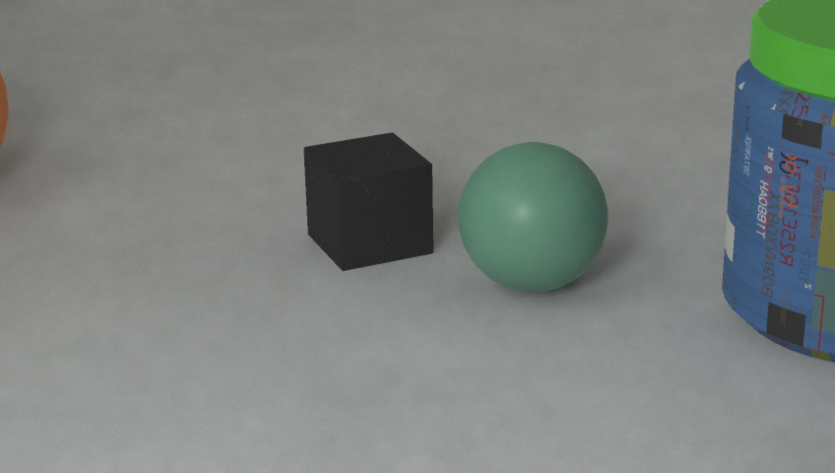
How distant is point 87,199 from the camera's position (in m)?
0.608

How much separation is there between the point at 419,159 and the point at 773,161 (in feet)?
0.431

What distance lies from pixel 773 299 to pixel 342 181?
0.483 ft

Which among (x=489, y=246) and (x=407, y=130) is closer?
(x=489, y=246)

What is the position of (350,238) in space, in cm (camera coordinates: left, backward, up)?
(2.3, -54.0, -0.1)

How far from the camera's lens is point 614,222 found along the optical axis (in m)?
0.579

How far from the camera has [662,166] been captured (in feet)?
2.065

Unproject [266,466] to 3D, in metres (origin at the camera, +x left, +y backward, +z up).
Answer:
(0.041, -0.430, -0.062)

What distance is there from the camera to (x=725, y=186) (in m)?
0.608

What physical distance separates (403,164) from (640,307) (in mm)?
94

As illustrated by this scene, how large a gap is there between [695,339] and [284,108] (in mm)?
268

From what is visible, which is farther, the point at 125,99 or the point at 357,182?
the point at 125,99

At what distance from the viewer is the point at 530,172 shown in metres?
0.501

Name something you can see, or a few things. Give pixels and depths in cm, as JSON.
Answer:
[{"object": "ball", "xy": [533, 217], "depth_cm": 49.7}]

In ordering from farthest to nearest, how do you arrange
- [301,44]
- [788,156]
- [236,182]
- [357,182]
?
[301,44] → [236,182] → [357,182] → [788,156]

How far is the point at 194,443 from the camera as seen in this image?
0.442m

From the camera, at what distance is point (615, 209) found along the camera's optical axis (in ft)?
1.935

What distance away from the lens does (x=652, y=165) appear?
63.0 cm
